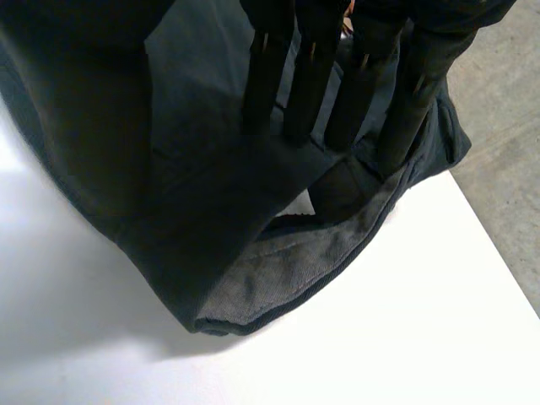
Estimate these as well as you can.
How far off is pixel 479,207 from whoever took this picture?
1. 63.6 centimetres 2. 120.8 centimetres
1
Straight-line distance, pixel 512,391 to pixel 525,293?
1. 34.0 centimetres 2. 23.9 centimetres 3. 16.8 centimetres 4. 11.8 centimetres
1
For this image, determine the depth of pixel 197,357.
1. 30.2 centimetres 2. 59.8 centimetres 3. 7.7 centimetres 4. 15.3 centimetres
4
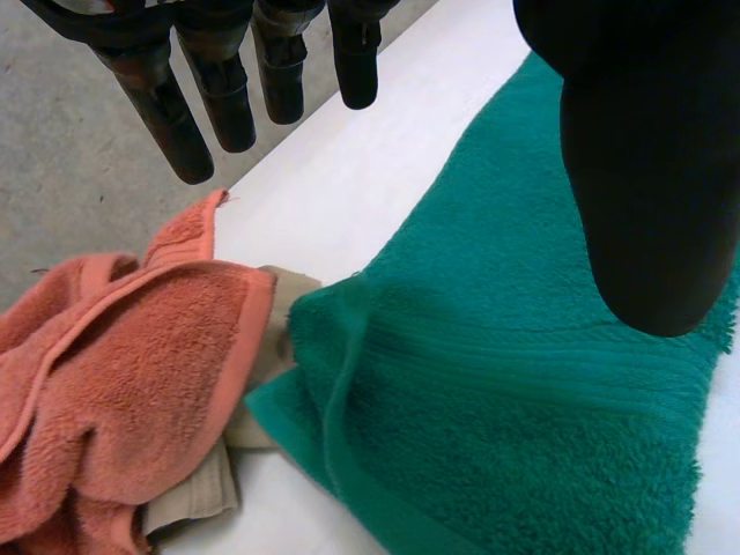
How far off is the orange towel at 126,371 from whoever took this picture?
1. 9.3 centimetres 2. 84.5 centimetres 3. 19.4 centimetres 4. 40.5 centimetres
3
Straight-line distance, the orange towel at 126,371 to the beige cloth at 193,504?
1. 4.7 centimetres 2. 6.6 centimetres
2
For this image, determine the depth of pixel 443,156.
1. 36.6 centimetres 2. 9.7 centimetres 3. 71.0 centimetres 4. 18.9 centimetres
1
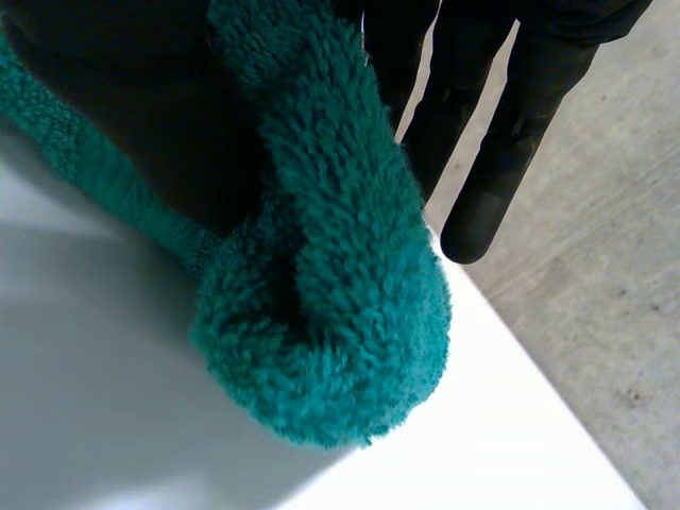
How far off is pixel 449,451 from whoever took this picture?
1. 20.2 centimetres 2. 36.9 centimetres
1
Straight-line distance, pixel 562,186 to pixel 562,403?
1. 61.8 centimetres 2. 31.1 centimetres
2
For this image, determine the depth of pixel 493,471.
1. 22.4 centimetres 2. 12.0 centimetres
1
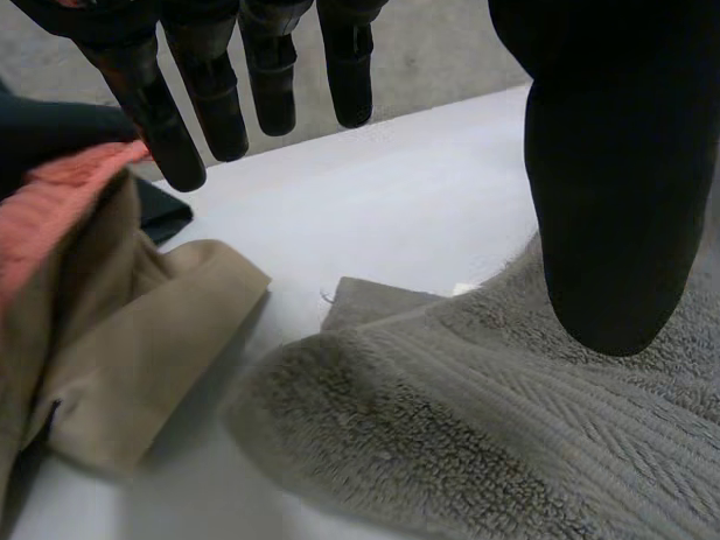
How far off is the beige cloth at 124,344 from whoever took this picture?
1. 37.4 centimetres 2. 18.2 centimetres 3. 76.8 centimetres
2
Straight-line distance, the beige cloth at 124,344 to pixel 529,460?
1. 10.1 centimetres 2. 15.9 centimetres 3. 6.4 centimetres
2
For this image, determine the depth of pixel 128,235.
1. 36.7 centimetres 2. 13.4 centimetres 3. 22.2 centimetres
3
